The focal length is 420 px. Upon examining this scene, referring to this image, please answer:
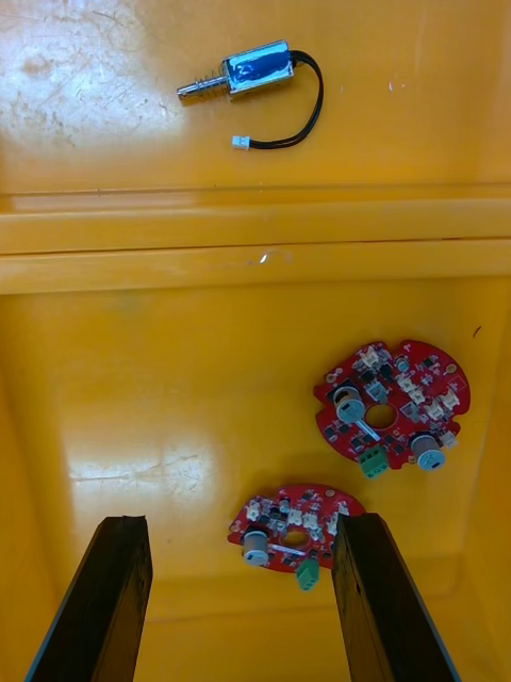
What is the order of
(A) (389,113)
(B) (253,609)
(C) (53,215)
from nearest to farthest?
1. (C) (53,215)
2. (A) (389,113)
3. (B) (253,609)

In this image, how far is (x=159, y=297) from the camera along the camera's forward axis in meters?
0.231

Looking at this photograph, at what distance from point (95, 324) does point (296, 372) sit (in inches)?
4.69

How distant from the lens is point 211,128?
0.205m

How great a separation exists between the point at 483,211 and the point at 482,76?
0.094 m

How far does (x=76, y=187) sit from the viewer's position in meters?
0.210

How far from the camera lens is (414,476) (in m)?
0.283

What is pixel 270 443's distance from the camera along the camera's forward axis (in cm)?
26.7

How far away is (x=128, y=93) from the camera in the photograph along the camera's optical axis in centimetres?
19.8

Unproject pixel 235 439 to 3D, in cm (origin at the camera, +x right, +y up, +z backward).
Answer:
(-0.6, -6.9, -26.4)

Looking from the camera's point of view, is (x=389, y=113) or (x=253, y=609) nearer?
(x=389, y=113)

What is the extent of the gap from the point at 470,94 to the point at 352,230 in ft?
0.382

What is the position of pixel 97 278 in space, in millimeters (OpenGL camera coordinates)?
(-57, 20, -162)

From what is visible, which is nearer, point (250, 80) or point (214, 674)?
point (250, 80)

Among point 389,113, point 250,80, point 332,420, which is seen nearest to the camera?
point 250,80

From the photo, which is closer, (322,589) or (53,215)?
(53,215)

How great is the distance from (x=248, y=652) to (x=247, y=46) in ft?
1.252

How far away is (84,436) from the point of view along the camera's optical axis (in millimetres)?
256

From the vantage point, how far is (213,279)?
0.165 m

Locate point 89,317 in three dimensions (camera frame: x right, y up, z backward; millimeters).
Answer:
(-86, 8, -232)

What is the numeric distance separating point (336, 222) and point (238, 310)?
90mm

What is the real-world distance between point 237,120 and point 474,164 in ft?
0.414

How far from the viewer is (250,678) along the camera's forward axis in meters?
0.289
